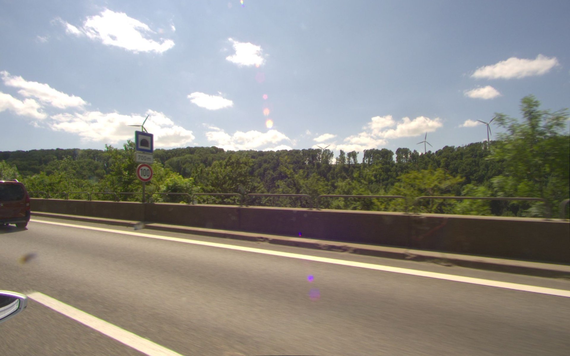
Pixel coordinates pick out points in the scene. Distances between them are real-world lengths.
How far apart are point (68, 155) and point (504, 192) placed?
53.6 metres

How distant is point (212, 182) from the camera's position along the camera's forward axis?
1750cm

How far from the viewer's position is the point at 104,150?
24117 millimetres

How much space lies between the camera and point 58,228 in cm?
1092

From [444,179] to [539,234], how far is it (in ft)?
21.6

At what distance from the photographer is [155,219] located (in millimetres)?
11426

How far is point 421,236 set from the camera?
6.39 meters

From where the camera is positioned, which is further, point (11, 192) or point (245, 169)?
point (245, 169)

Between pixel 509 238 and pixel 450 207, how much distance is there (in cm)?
1169

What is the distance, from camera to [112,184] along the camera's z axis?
80.6ft

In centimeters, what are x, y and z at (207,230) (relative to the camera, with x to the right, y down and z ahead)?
(-246, 142, 914)

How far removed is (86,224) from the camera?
11.9 metres

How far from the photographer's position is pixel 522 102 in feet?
37.5

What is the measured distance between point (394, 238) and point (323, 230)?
1774 mm

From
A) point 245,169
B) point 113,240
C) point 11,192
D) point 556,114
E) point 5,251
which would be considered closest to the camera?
point 5,251

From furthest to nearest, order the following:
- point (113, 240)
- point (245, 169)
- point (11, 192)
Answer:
point (245, 169)
point (11, 192)
point (113, 240)

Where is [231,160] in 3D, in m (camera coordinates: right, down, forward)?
(-3.46, -1.42, 18.56)

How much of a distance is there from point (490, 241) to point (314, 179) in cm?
1301

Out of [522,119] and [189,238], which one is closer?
[189,238]

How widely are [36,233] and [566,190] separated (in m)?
20.8

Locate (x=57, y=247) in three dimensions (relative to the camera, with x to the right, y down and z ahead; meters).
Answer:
(-5.79, 1.57, 7.40)

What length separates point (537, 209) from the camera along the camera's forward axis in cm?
1034
